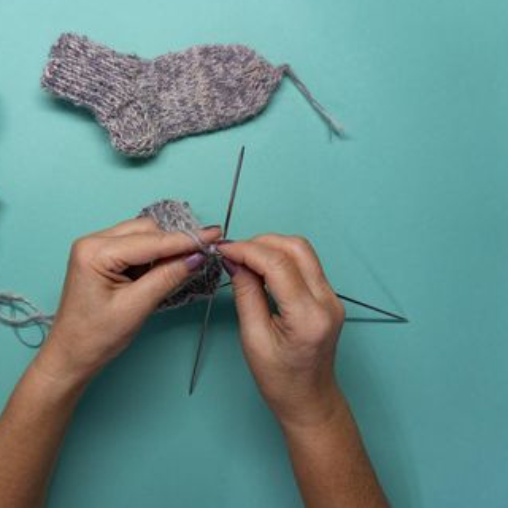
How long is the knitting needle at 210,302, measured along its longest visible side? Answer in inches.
Maybe 6.6 inches.
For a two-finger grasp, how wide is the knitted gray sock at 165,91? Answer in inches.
Roughly 3.0 inches.
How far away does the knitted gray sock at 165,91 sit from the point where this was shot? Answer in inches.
Close to 22.4 inches.
